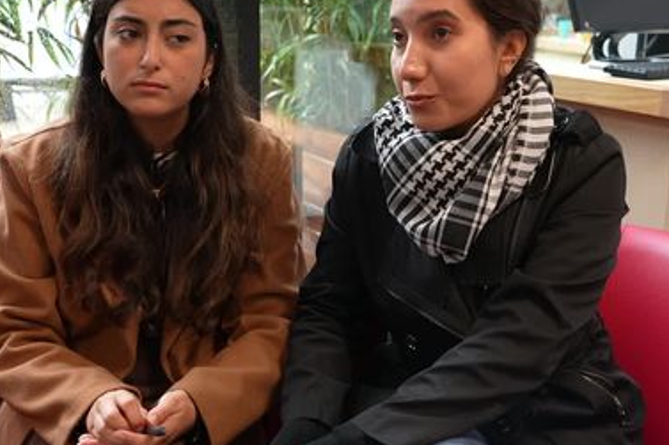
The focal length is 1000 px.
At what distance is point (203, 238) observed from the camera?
143 cm

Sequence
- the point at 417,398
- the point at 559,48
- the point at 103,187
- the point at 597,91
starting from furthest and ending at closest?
1. the point at 559,48
2. the point at 597,91
3. the point at 103,187
4. the point at 417,398

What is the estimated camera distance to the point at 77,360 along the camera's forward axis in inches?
54.1

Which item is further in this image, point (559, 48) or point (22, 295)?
point (559, 48)

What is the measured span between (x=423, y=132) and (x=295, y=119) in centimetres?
134

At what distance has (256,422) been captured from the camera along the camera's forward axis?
1.44 metres

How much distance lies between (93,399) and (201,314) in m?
0.22

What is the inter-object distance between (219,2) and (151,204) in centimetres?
33

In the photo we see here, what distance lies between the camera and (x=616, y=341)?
1.51 metres

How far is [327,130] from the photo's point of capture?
275 cm

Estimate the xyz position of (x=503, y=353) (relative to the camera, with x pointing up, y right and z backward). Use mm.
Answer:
(-160, 205, -1218)

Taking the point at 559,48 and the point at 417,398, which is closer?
the point at 417,398

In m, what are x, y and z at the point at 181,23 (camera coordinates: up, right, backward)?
(0.28, -0.21, -1.41)

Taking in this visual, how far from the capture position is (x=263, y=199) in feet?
4.93

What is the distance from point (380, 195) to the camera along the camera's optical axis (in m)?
1.44

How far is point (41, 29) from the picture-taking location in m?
2.14

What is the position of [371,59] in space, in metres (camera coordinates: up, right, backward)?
(0.45, 0.10, -2.78)

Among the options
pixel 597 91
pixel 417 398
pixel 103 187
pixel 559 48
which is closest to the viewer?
pixel 417 398

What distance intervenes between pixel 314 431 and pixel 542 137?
0.47 metres

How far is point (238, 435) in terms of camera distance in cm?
138

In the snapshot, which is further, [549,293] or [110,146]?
[110,146]

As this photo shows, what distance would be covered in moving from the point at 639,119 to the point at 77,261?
1.35 metres

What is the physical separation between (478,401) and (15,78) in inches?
53.7
